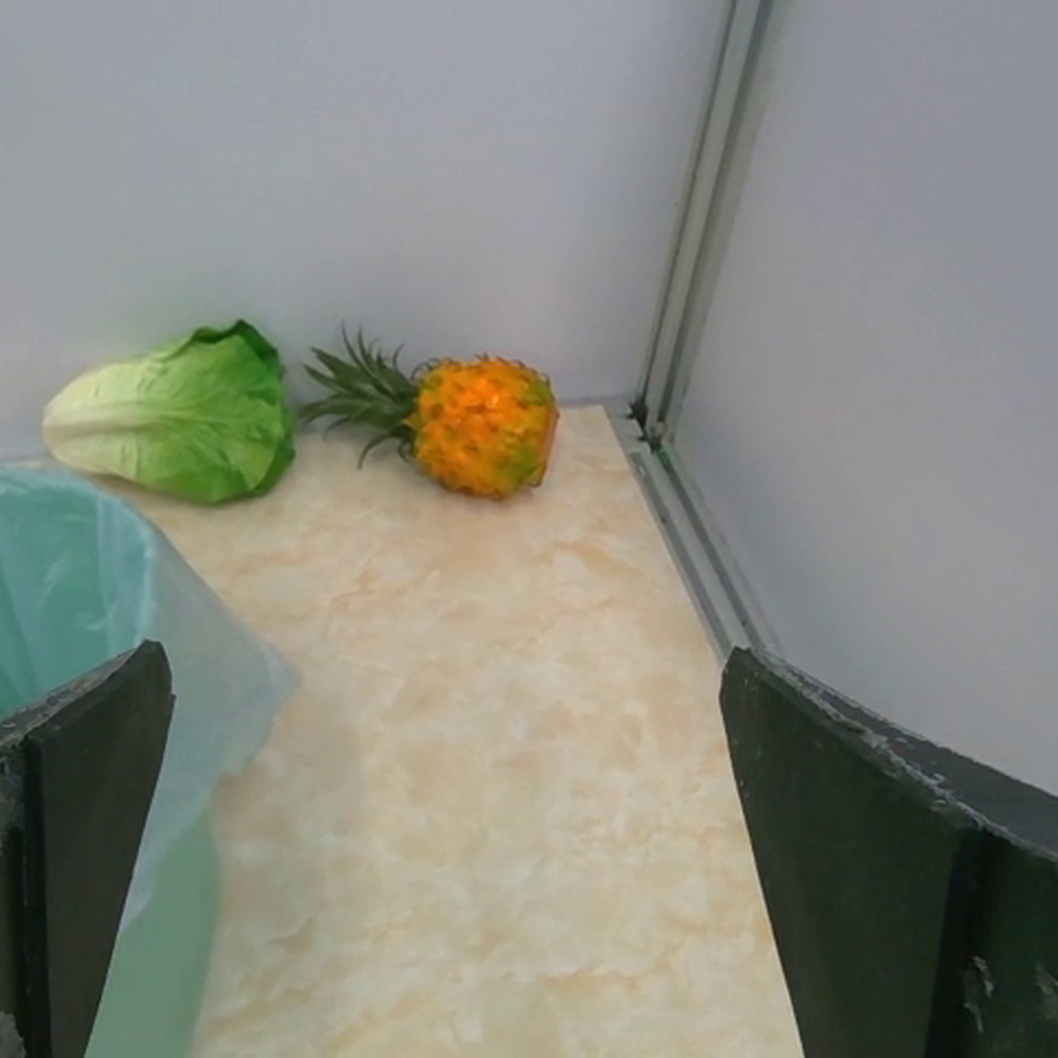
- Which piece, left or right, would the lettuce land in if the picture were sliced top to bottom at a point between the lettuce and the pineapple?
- Left
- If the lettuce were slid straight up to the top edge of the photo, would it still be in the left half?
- Yes
